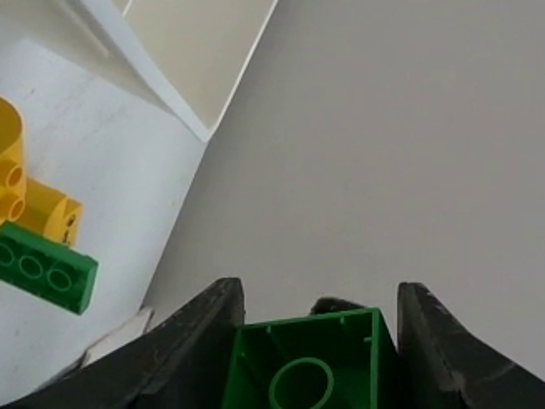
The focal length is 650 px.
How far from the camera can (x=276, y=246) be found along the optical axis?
78.1cm

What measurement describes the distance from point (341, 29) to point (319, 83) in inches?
2.65

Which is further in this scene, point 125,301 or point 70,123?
point 125,301

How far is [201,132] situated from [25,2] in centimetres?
11.4

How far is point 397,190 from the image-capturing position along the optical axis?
0.756 meters

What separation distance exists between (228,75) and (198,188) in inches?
18.77

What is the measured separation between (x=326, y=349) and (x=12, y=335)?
36.3 centimetres

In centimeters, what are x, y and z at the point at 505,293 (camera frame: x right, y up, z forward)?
(28.0, -10.7, 75.0)

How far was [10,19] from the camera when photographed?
0.886 feet

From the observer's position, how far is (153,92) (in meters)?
0.224

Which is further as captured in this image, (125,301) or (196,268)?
(196,268)

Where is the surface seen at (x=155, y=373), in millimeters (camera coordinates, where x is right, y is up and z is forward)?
(-16, -23, 91)

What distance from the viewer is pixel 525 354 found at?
75.4 cm

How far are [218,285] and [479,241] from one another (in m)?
0.662

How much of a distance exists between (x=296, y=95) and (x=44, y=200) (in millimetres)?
457

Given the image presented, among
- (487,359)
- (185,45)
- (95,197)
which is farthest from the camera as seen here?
(95,197)

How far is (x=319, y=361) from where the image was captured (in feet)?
0.419

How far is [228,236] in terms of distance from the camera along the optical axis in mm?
787

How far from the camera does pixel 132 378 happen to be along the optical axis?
9.0 cm

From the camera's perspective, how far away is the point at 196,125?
29.0 centimetres

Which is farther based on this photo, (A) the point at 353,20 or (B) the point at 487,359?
(A) the point at 353,20

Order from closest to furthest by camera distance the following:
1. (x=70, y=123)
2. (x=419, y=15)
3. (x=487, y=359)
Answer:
1. (x=487, y=359)
2. (x=70, y=123)
3. (x=419, y=15)

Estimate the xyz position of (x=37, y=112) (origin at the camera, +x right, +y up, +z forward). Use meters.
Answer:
(-0.120, 0.047, 0.352)
